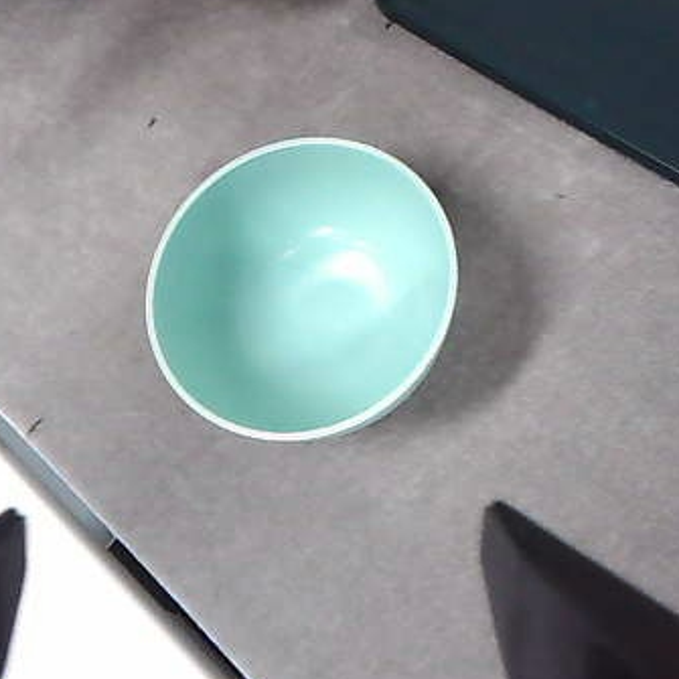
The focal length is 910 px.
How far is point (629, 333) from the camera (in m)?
0.348
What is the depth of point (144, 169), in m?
0.445
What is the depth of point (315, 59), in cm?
43.4
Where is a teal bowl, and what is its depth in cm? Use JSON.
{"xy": [300, 296], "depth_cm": 39.1}
